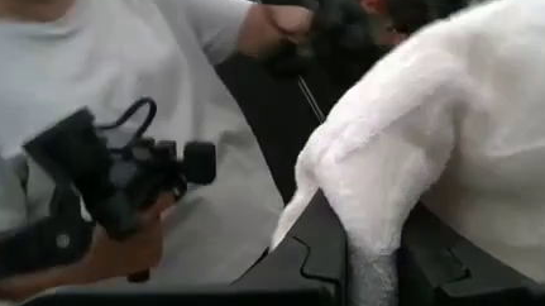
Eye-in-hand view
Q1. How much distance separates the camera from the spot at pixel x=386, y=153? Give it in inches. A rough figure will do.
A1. 3 in.

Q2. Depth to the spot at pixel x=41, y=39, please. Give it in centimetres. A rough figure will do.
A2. 51 cm.

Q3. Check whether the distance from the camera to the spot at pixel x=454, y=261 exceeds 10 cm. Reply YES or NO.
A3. NO.

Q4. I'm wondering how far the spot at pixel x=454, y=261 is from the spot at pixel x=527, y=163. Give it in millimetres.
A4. 36 mm.

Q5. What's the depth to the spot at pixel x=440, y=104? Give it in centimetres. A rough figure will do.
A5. 8 cm.

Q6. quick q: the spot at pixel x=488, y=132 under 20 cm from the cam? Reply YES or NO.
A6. YES.

